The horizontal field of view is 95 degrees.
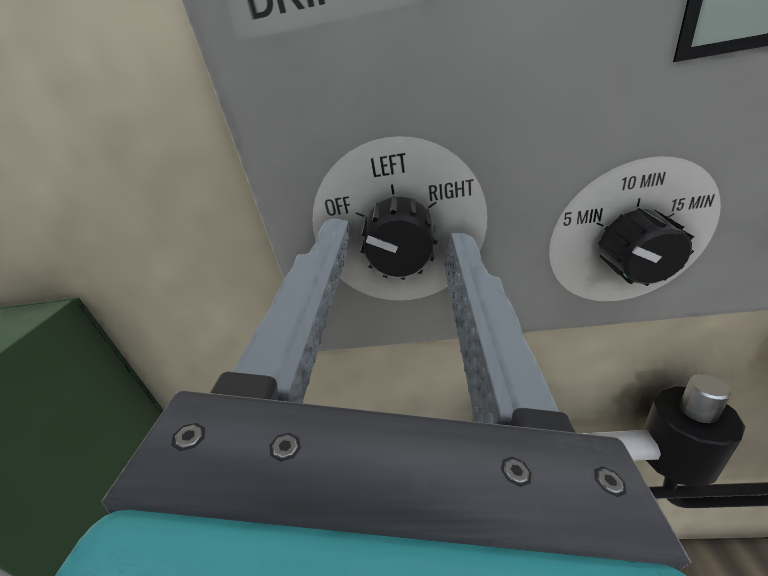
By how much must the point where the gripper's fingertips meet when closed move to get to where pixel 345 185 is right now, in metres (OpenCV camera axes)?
(-0.024, -0.026, -0.004)

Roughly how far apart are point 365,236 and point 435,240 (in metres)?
0.031

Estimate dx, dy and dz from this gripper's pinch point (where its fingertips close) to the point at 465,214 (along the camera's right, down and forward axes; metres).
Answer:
(0.032, -0.013, 0.001)

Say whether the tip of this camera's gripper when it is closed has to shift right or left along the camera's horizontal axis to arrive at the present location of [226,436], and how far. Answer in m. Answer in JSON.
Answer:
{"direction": "left", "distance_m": 0.032}

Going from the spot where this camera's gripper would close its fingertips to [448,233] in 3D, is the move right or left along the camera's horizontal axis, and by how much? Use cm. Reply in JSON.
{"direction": "right", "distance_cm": 2.5}

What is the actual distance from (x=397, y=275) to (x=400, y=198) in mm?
35

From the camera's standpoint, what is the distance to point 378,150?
15.4 cm

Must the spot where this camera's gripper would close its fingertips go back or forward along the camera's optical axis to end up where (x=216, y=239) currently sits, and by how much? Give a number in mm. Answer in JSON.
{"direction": "forward", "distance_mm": 93}

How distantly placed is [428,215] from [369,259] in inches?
1.30

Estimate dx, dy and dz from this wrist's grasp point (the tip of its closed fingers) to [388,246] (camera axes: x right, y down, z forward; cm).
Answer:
(-0.5, 0.3, -1.4)

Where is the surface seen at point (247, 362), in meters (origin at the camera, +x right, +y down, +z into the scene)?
(-0.032, 0.017, 0.083)

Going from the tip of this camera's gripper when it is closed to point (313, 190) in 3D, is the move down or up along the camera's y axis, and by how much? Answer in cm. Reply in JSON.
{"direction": "up", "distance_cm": 2.4}

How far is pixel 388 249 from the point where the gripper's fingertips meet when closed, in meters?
0.015

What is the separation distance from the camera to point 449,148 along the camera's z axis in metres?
0.152

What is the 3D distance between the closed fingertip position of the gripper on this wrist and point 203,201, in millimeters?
157

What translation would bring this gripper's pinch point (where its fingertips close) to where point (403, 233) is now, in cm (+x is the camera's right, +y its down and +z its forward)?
(0.2, -0.2, -1.7)

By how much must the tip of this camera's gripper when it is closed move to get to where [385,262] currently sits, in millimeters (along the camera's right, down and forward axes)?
(-6, 10, -9)

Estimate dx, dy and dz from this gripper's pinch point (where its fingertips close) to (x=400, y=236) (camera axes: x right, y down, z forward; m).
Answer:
(0.001, -0.001, -0.016)

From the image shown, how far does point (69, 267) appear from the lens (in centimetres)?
27.9

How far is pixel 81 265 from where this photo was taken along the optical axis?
10.91 inches
